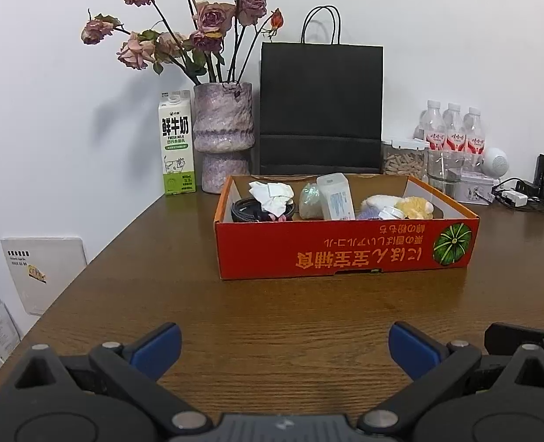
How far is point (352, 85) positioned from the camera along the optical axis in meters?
0.615

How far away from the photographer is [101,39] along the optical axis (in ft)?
1.757

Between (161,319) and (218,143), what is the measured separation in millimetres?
437

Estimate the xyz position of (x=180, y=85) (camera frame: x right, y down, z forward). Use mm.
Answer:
(-227, -336, 737)

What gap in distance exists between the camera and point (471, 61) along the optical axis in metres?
0.659

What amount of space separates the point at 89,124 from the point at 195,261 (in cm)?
63.4

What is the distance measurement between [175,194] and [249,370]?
0.548 m

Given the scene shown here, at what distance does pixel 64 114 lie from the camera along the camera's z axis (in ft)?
2.512

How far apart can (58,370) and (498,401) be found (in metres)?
0.110

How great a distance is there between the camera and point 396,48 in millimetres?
673

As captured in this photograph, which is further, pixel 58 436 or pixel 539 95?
pixel 539 95

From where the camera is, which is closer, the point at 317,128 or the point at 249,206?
the point at 249,206

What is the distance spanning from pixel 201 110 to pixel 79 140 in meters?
0.423

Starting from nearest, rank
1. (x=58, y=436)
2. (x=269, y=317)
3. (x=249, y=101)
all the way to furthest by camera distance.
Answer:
(x=58, y=436), (x=269, y=317), (x=249, y=101)

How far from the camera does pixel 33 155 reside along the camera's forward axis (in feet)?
2.654

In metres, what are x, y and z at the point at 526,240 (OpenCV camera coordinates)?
(0.459, 0.027, 0.460)

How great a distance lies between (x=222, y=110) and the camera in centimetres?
63.4

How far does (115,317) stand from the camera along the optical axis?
0.992ft

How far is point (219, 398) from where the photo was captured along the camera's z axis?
0.213 metres

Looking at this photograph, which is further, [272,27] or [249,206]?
[272,27]

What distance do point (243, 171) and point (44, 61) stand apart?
715mm

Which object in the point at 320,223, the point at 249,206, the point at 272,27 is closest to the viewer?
the point at 320,223

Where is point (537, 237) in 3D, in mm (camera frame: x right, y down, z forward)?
(507, 22, 473)
